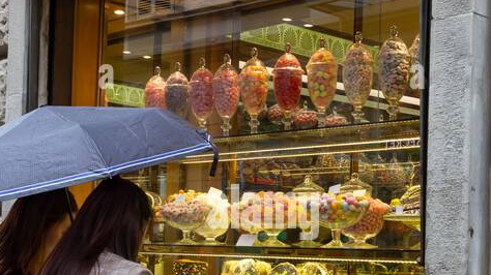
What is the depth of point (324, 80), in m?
4.887
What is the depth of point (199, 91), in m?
5.404
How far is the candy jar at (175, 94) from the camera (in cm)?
549.6
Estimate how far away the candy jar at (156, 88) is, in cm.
553.9
